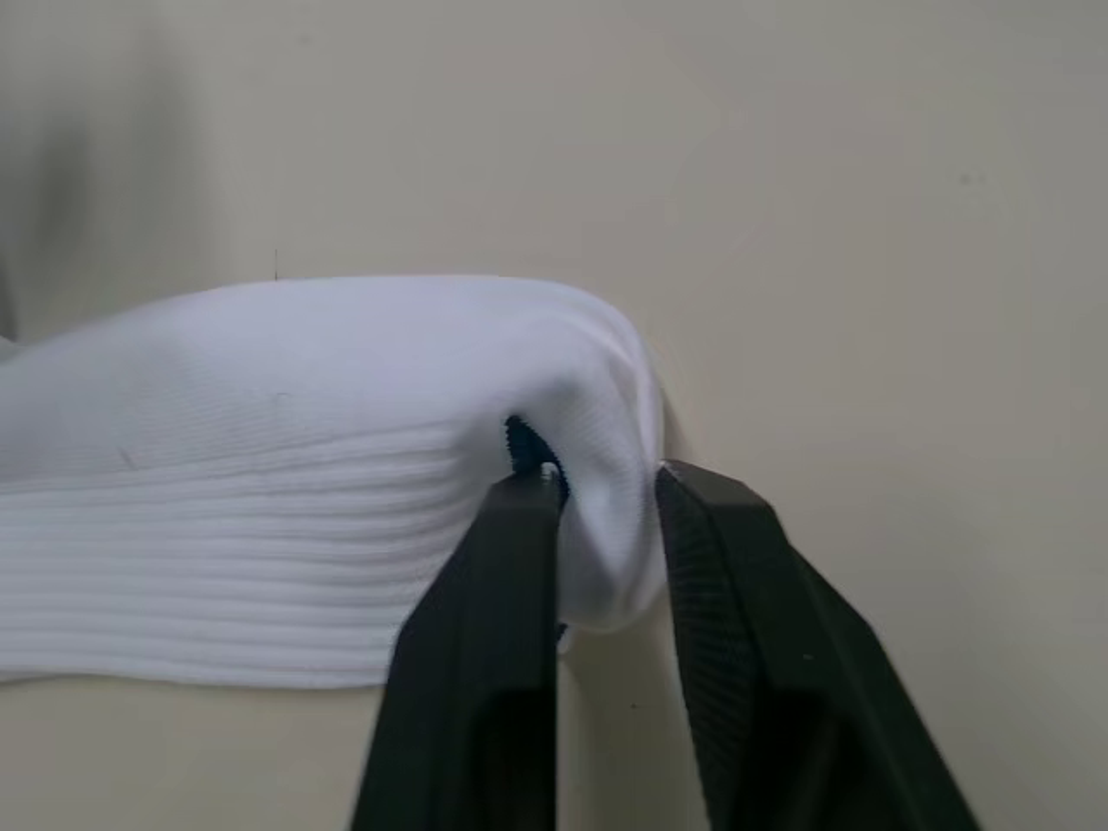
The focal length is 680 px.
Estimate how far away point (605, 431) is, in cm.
9.3
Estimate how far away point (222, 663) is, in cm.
10.8
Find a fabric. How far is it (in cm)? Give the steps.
Pixel: (248, 468)
Edge pixels: (331, 279), (331, 686)
Apparent size = 686 - 279 = 407 px
Actual size ≈ 7.2 cm
Depth = focal length × actual size / apparent size = 680 × 7.2 / 407 = 12.0 cm
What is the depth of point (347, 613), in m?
0.10
